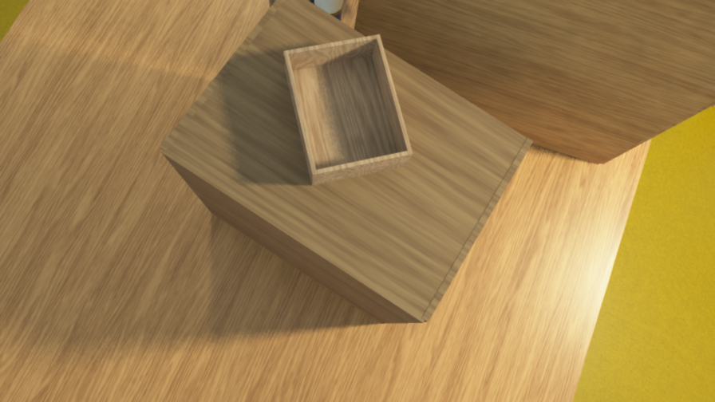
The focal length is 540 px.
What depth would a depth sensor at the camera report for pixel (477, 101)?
Looks like 84.5 cm.
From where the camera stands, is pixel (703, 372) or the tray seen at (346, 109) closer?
The tray seen at (346, 109) is nearer the lens.
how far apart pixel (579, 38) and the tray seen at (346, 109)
~29.4 cm
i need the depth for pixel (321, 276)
About 71.6 cm.
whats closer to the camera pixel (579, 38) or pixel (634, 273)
Pixel (579, 38) is closest.
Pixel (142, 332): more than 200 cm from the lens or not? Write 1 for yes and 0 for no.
0
